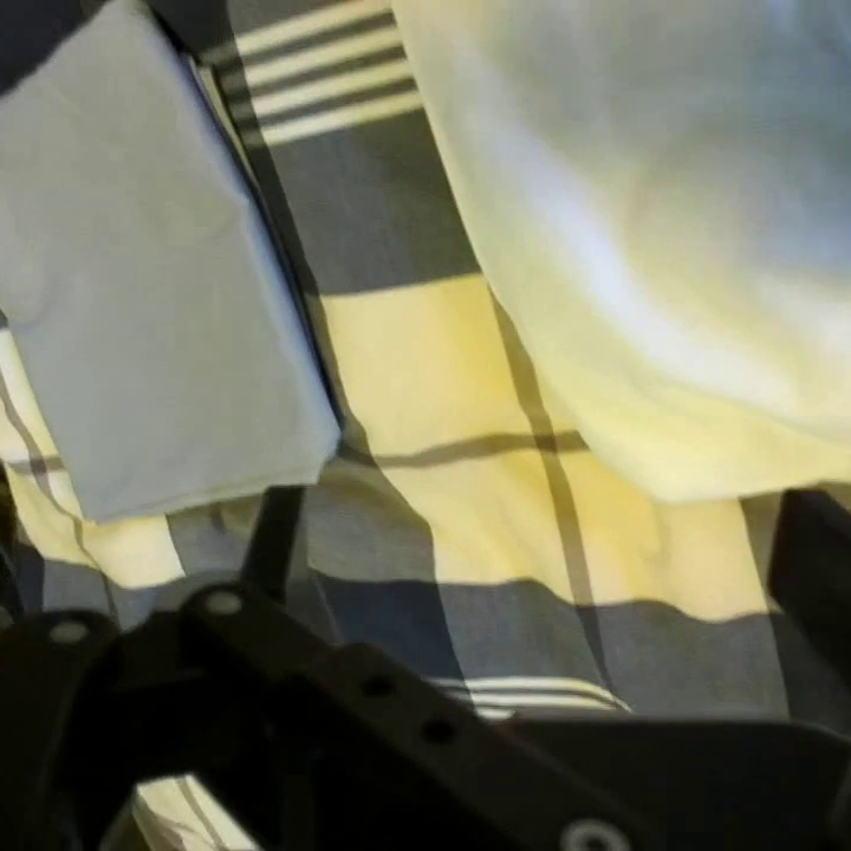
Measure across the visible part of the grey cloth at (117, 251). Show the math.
True span ≈ 20.4 cm
Endpoints: (33, 75), (234, 496)
Span in the image = √((234 − 33)² + (496 − 75)²) = 467 px
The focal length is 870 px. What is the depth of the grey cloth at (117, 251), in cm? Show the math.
Distance = focal length × true span ÷ span in the image = 870 × 20.4 ÷ 467 = 38.0 cm
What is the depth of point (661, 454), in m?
0.289
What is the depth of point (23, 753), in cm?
8.7
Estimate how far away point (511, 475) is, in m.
0.365
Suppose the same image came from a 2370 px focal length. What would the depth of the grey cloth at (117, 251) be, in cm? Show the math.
Distance = focal length × true span ÷ span in the image = 2370 × 20.4 ÷ 467 = 103.5 cm
